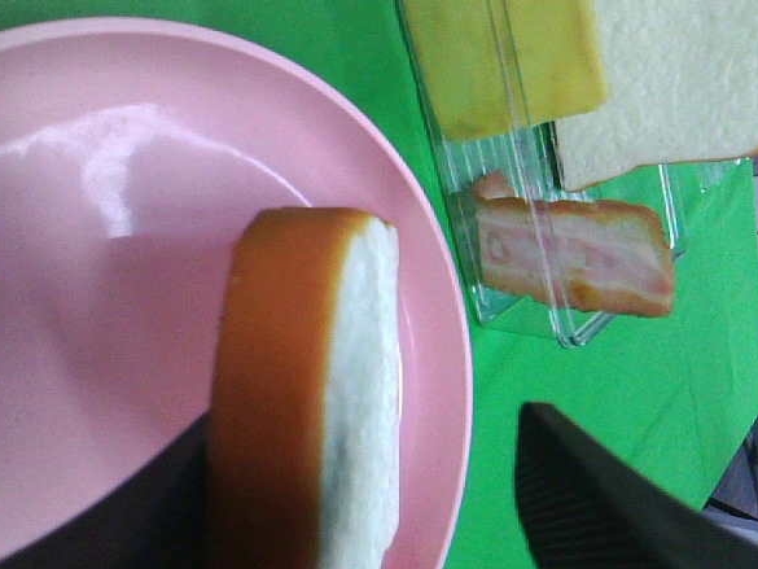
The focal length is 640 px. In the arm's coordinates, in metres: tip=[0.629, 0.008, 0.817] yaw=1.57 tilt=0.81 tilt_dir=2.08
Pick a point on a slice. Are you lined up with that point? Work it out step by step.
Slice: at (307, 414)
Going straight down, the gripper lands at: (168, 390)
Gap right in the picture ≈ -0.032 m (measured in the arm's xy plane; from this camera angle, the point appears right of the landing spot)
Gap up in the picture ≈ 0.015 m (measured in the arm's xy plane; from this camera angle, the point appears below the landing spot)
Picture right, in the arm's axes = (cos(yaw), sin(yaw)) = (cos(1.57), sin(1.57)) = (0.001, 1.000)
Picture up, in the arm's axes = (-sin(yaw), cos(yaw)) = (-1.000, 0.001)
Move = gap right * picture right + gap up * picture up = -0.032 * (0.001, 1.000) + 0.015 * (-1.000, 0.001) = (-0.015, -0.032) m
Target = tip + move = (0.629, 0.008) + (-0.015, -0.032) = (0.614, -0.024) m
Distance to move = sqrt((-0.015)^2 + (-0.032)^2) = 0.035 m
Lined up (within 0.02 m)? 0.035 >= 0.02, so no
